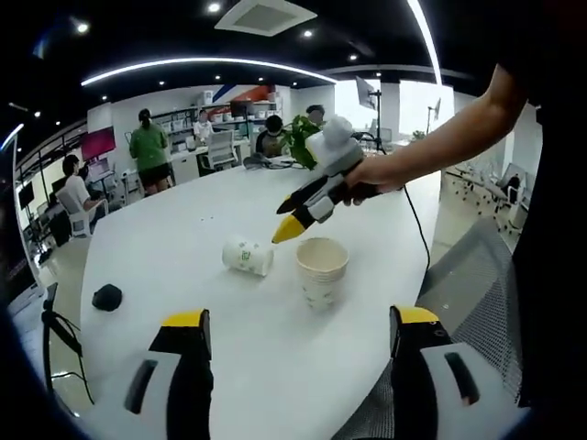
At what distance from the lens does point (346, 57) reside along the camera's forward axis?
373.2 centimetres

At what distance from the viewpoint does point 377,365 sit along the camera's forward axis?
0.197m

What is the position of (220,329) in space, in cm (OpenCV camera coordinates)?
(-12.4, 17.7, 25.7)

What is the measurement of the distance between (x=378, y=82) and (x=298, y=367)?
6.591m

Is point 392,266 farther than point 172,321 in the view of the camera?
Yes

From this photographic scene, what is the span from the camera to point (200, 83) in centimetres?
397.9

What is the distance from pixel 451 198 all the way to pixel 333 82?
16.713ft

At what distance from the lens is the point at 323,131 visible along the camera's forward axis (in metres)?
0.253

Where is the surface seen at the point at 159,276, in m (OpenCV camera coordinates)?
(-0.320, 0.131, 0.349)

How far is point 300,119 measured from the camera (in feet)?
2.913

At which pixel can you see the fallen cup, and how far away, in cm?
[247, 258], 34.8 cm

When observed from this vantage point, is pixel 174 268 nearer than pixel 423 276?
No

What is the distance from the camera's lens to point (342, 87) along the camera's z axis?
200.76 inches

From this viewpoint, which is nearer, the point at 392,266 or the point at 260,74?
the point at 392,266

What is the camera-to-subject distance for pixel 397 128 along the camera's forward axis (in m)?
4.644

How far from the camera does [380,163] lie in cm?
25.9

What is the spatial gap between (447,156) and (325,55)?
543.8cm

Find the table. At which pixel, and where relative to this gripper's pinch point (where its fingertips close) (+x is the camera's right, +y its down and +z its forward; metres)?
(184,302), offset (-0.211, 0.107, 0.173)

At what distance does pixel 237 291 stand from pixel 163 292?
0.166m
